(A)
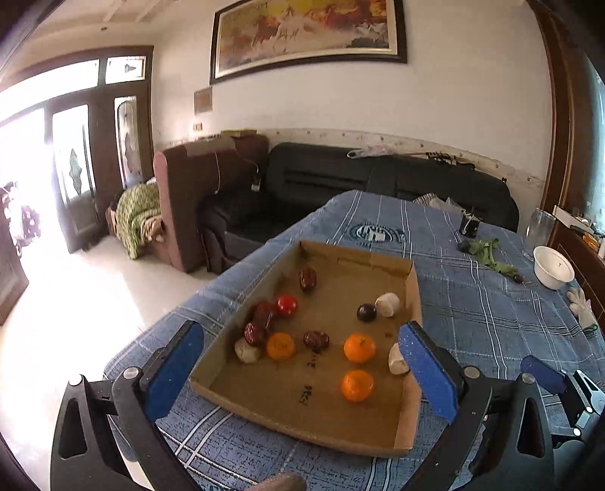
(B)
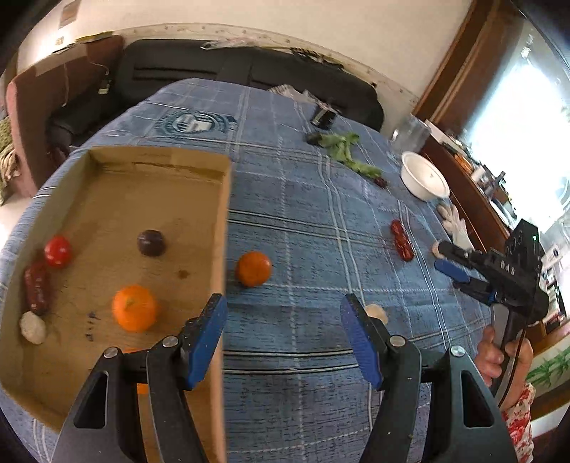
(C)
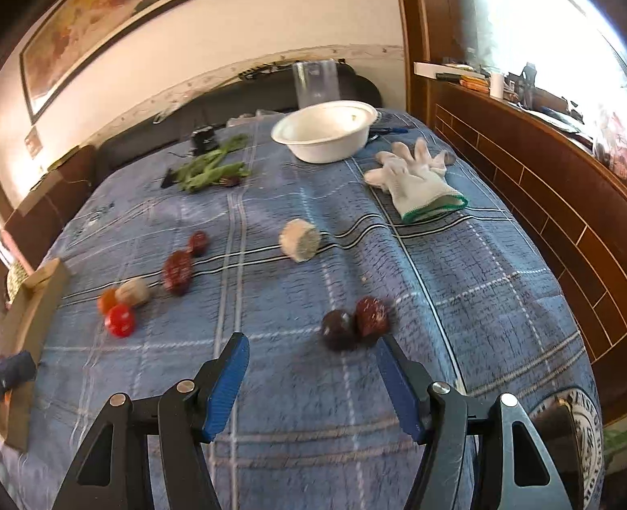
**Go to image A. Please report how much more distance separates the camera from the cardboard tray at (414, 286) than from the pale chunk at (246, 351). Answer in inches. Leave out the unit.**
3.4

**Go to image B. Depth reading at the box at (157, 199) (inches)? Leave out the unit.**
8.4

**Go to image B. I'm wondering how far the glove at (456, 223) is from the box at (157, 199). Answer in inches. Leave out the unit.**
24.3

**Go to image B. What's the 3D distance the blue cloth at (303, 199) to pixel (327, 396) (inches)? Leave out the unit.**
9.3

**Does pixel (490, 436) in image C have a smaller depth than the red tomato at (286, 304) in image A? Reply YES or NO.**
YES

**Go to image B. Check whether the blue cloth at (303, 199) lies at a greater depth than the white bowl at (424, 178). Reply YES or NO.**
NO

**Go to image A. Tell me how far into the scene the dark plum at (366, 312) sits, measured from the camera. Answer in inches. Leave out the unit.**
11.1

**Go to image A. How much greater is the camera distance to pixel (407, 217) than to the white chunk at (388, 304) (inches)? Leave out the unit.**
13.5

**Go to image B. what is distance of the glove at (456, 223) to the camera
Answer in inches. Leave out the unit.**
16.8

